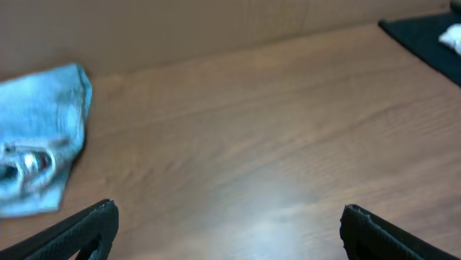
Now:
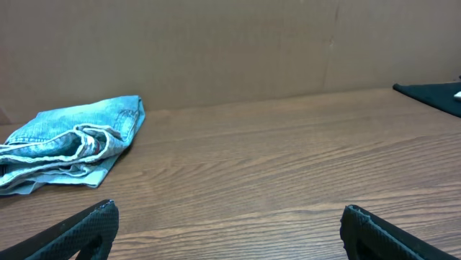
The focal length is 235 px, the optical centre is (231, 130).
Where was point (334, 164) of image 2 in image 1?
[309, 152]
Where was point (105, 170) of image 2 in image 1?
[61, 186]
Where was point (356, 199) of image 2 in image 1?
[328, 200]
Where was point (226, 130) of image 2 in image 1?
[193, 105]
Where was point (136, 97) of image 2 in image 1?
[74, 69]
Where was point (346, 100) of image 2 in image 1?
[327, 47]
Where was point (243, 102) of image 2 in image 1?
[209, 55]
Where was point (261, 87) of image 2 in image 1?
[231, 35]
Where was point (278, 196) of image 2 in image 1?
[253, 201]
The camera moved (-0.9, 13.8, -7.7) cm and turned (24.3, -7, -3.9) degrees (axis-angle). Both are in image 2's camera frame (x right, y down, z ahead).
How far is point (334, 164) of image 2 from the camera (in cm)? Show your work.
Same point in image 1: (309, 152)
Lens distortion: small
Corrected for the turn = (309, 152) rotated by (-24.3, 7, 3.9) degrees = (352, 277)
Parallax in y = 277 − 164 = 113 px
Pixels from centre = 277 − 130 = 147 px
Depth = (focal length × move down − pixels from centre × move ahead) / parallax = (235 × 13.8 − 147 × (-7.7)) / 113 = (3243 − (-1131.9)) / 113 = 4374.9 / 113 = 38.7 cm
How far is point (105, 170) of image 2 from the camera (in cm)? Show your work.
Same point in image 1: (61, 186)
Lens distortion: small
Corrected for the turn = (61, 186) rotated by (-24.3, 7, 3.9) degrees = (66, 287)
Parallax in y = 287 − 170 = 117 px
Pixels from centre = 287 − 130 = 157 px
Depth = (focal length × move down − pixels from centre × move ahead) / parallax = (235 × 13.8 − 157 × (-7.7)) / 117 = (3243 − (-1208.9)) / 117 = 4451.9 / 117 = 38.1 cm
